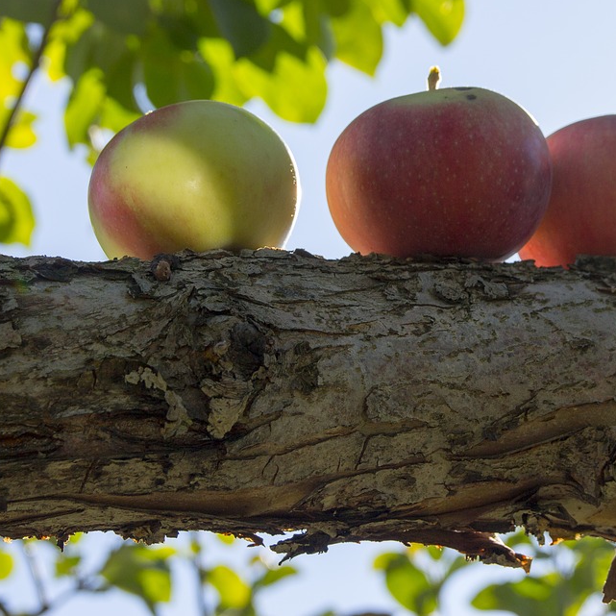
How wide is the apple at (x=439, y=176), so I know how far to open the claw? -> 76mm
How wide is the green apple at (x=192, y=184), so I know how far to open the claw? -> 69mm
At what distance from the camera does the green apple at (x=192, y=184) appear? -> 416mm
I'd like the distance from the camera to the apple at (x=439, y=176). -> 427mm
